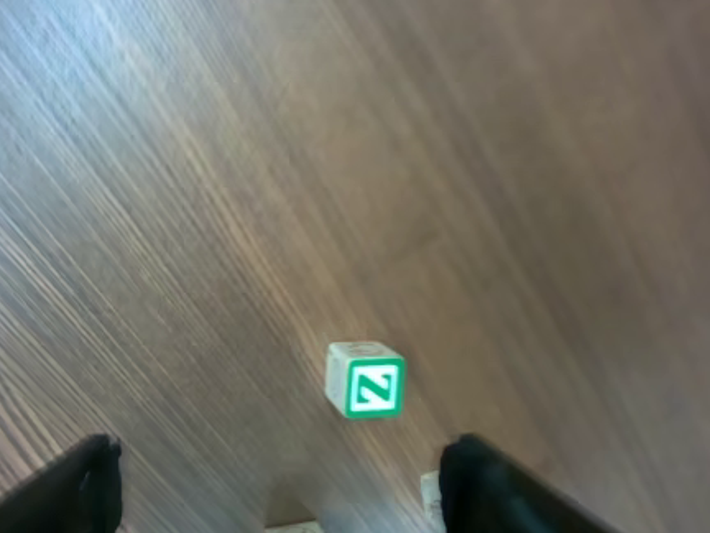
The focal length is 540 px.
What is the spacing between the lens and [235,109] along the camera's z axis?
0.252m

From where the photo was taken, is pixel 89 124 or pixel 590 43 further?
pixel 590 43

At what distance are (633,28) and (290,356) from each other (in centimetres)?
27.2

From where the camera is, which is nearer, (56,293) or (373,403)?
(56,293)

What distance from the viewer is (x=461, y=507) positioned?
0.095 m

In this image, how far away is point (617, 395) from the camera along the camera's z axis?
361mm

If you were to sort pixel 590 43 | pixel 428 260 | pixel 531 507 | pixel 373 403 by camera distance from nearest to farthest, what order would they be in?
1. pixel 531 507
2. pixel 373 403
3. pixel 428 260
4. pixel 590 43

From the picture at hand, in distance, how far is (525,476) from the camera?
7.8cm

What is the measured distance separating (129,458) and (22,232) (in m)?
0.121

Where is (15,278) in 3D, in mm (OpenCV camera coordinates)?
(-155, 6, 226)

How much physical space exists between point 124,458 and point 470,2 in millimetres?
295

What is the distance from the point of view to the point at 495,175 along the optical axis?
0.308 meters

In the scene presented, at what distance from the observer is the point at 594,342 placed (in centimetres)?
34.9

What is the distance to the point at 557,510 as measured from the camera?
0.069 m

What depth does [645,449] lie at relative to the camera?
37.6 centimetres

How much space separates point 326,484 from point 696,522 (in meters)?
0.284

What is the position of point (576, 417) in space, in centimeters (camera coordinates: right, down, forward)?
(13.7, 9.5, 35.1)

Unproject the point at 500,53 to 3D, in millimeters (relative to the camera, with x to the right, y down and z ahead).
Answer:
(77, -115, 300)

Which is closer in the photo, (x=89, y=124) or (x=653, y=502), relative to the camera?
(x=89, y=124)

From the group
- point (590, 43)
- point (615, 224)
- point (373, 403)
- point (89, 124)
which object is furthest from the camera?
point (615, 224)

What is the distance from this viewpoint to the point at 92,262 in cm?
23.7

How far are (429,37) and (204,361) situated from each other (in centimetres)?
20.3

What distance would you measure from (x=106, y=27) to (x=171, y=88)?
0.038 meters
